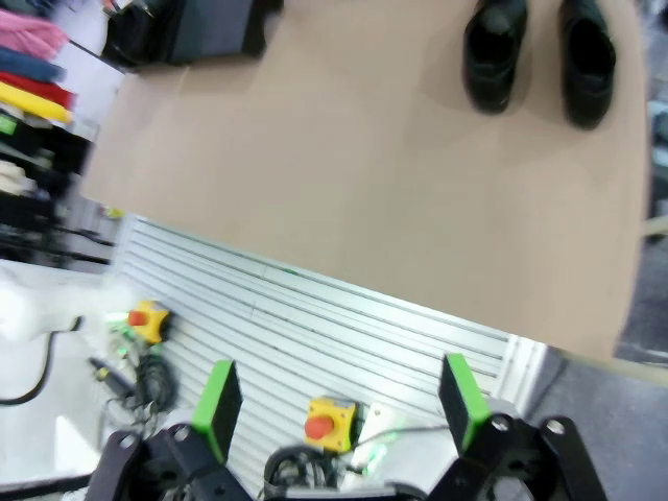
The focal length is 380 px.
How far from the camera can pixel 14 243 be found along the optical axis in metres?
2.249

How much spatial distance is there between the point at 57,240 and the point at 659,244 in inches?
152.73

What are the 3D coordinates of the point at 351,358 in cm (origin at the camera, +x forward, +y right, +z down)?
(65.0, 2.7, 17.7)

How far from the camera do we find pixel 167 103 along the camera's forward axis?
75.7cm

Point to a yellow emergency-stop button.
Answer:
(325, 423)

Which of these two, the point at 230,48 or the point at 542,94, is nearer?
the point at 542,94

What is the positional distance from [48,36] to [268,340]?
1.995 metres

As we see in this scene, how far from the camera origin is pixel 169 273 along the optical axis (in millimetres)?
860

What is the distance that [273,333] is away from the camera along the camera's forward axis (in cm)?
71.9

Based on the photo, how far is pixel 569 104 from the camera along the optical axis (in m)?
0.399

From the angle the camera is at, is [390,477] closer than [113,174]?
Yes

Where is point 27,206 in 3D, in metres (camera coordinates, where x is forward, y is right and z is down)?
(2.252, -2.410, -0.401)

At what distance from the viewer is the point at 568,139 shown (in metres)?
0.426

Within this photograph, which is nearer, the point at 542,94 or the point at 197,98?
the point at 542,94

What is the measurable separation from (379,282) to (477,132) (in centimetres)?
24.9

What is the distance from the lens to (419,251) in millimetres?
494

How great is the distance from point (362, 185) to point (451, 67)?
0.229 meters

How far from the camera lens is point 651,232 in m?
0.754
